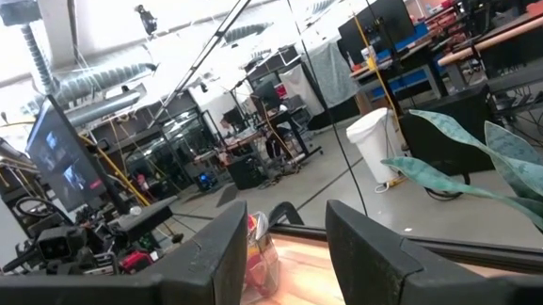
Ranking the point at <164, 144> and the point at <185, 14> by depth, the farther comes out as the point at <164, 144>.
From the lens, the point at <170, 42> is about 480 centimetres away.
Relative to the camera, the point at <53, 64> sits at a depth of 359 centimetres.
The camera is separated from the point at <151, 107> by 512 centimetres.
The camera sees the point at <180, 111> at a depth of 523 centimetres.
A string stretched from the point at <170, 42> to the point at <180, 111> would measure 111 centimetres.
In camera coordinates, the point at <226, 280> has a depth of 7 centimetres.
